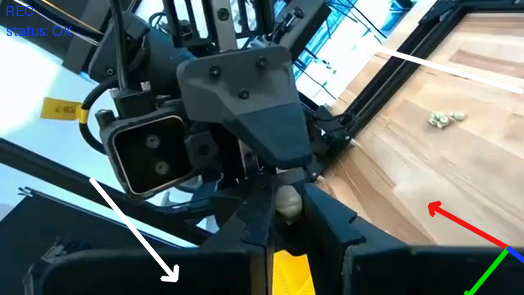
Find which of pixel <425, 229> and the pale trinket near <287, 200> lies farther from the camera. I'd go with pixel <425, 229>.
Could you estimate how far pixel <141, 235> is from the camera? About 245.5 centimetres from the camera.
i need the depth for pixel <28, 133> I'd say 279.2 centimetres.
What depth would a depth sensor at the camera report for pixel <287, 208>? I'd estimate 9.6 centimetres.
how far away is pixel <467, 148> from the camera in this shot Estimated at 35.6 centimetres.
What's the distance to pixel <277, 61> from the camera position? Looks like 13.5 centimetres.
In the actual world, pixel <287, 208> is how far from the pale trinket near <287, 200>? My estimate is 0.3 centimetres.
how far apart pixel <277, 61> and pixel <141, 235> Best guess: 274.3 centimetres.
